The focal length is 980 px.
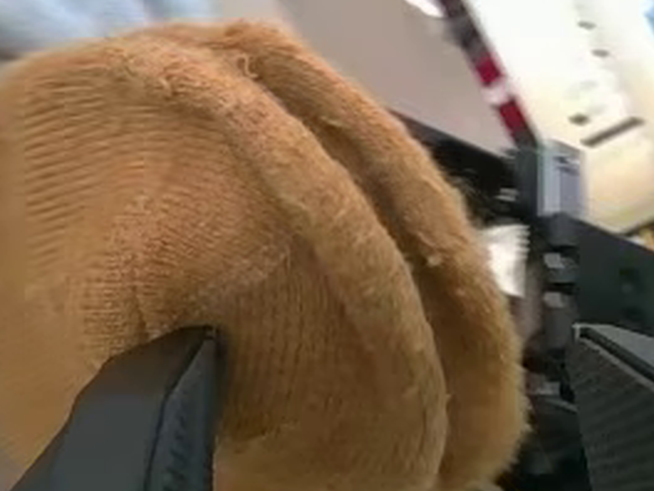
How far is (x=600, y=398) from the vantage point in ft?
0.32

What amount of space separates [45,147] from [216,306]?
2.7 cm

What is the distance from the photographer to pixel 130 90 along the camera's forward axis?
0.10m

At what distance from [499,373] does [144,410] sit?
4.2cm

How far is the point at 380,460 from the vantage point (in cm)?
10.2

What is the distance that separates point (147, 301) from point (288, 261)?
1.6cm

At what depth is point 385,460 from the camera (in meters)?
0.10

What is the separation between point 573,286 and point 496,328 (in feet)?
0.28

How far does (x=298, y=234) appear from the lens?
3.74 inches

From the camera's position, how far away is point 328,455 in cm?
10.4

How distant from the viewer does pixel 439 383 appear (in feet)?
0.33

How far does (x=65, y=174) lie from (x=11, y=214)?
0.01m

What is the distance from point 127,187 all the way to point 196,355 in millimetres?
19

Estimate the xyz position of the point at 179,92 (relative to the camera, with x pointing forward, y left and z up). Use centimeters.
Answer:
(9.9, 1.5, 1.5)

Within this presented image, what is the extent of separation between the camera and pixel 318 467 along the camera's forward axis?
106 millimetres

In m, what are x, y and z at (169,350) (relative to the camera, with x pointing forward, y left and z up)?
(0.102, 0.017, -0.011)

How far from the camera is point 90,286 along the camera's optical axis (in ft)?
0.34

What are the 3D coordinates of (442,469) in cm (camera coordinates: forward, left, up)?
(11.3, -1.3, -2.6)
